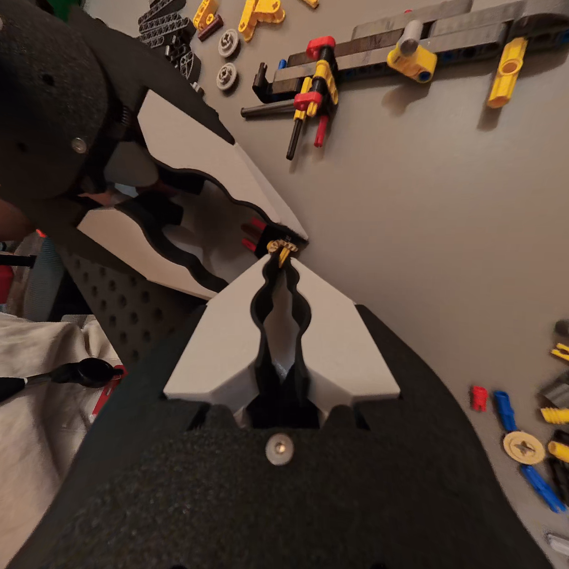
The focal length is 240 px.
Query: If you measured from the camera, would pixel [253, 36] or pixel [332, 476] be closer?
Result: pixel [332, 476]
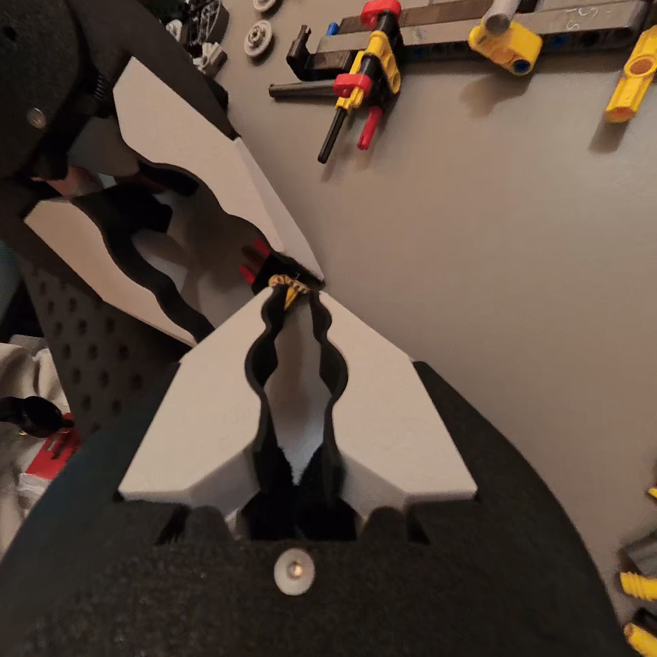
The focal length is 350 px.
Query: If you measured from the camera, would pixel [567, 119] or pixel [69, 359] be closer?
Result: pixel [567, 119]
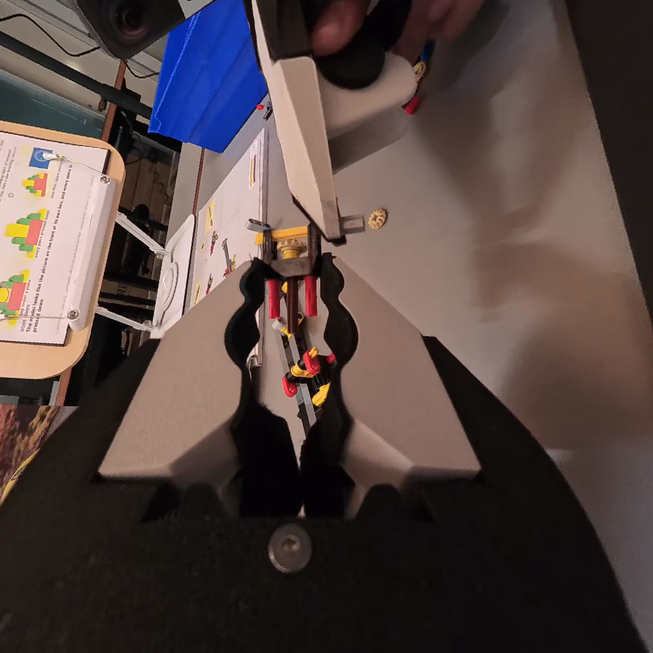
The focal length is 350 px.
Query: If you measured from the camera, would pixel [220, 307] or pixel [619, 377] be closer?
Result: pixel [220, 307]
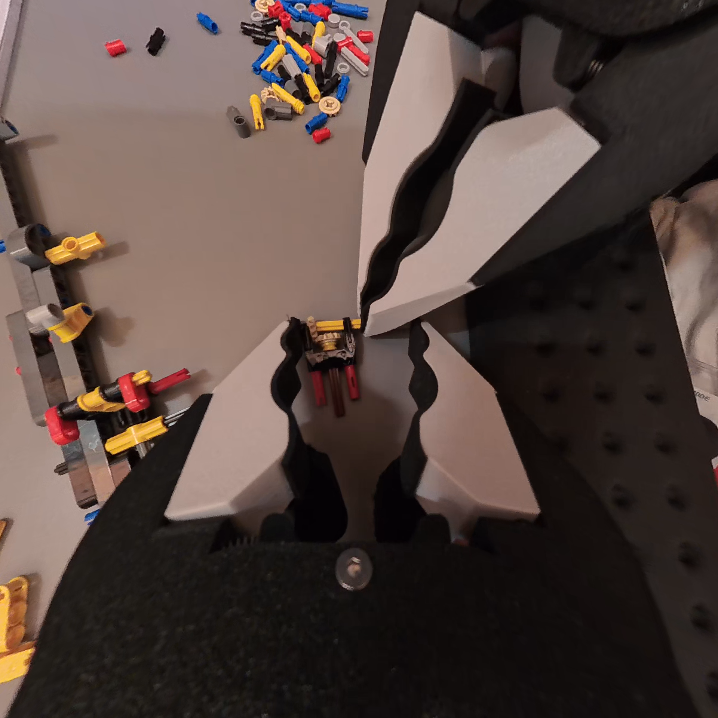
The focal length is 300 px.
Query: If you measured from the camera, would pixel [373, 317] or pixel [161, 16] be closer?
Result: pixel [373, 317]
